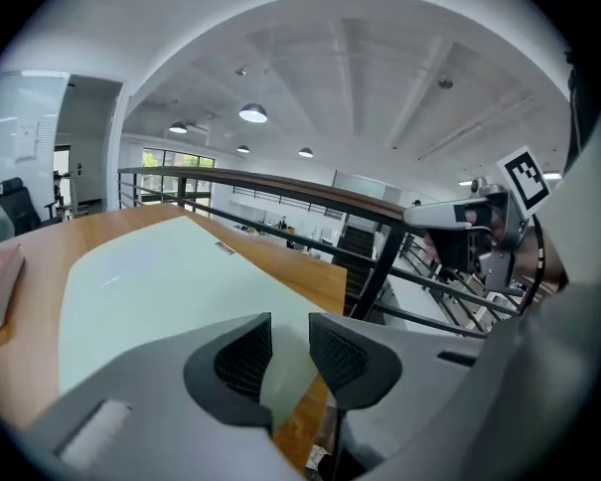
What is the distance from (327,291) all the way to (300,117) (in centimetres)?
564.3

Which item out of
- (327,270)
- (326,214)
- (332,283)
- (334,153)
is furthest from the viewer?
(326,214)

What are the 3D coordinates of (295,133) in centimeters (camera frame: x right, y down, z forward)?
(-15.2, -436.1, 535.8)

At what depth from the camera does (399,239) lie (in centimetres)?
49.5

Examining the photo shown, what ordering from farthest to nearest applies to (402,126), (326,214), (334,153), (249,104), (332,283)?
1. (326,214)
2. (334,153)
3. (402,126)
4. (249,104)
5. (332,283)

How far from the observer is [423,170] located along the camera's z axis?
15.517 ft

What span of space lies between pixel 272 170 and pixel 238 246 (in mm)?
6927

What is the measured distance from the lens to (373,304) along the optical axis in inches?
22.96

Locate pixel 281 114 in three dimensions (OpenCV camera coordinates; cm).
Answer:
(-56.1, -414.1, 404.9)

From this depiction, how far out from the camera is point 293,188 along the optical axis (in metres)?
0.57

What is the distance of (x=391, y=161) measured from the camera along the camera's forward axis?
16.525 ft

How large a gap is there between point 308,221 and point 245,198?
341.2cm

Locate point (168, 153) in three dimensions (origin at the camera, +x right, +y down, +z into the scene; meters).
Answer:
(-4.743, -3.206, 3.824)

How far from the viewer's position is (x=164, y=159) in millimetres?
3736

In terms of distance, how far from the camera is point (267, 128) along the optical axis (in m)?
5.06

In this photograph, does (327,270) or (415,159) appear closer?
(327,270)

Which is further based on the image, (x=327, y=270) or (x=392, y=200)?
(x=392, y=200)

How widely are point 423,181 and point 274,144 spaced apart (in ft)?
20.99

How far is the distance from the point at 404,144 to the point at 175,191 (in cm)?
892.4

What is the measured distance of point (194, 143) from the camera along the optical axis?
4.20 metres

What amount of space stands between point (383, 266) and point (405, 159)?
6.62m

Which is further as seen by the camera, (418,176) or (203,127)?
(418,176)

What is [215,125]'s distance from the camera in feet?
12.02
